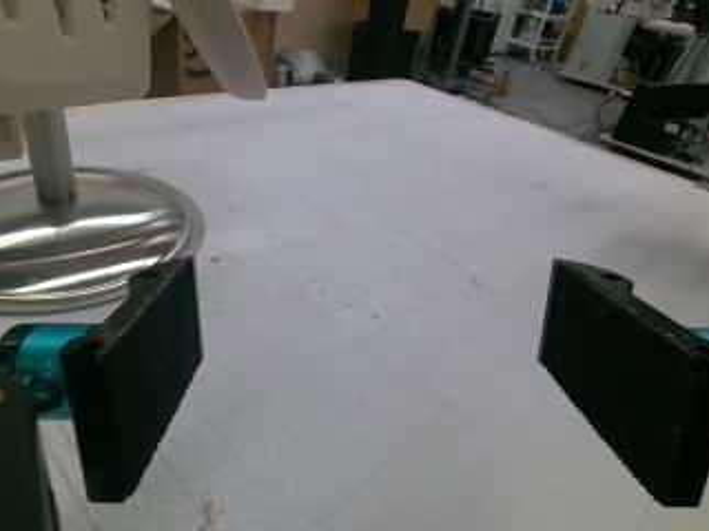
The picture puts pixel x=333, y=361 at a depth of 20.8 centimeters.
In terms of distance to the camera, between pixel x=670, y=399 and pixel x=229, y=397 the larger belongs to pixel x=229, y=397.
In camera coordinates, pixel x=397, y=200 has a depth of 35.8 centimeters.
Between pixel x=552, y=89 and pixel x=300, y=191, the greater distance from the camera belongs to pixel x=552, y=89.
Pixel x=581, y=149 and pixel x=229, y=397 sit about 53.0 centimeters from each other.
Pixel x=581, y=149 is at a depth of 57.0 centimeters.
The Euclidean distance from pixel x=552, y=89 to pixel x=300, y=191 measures 422.6 centimeters.
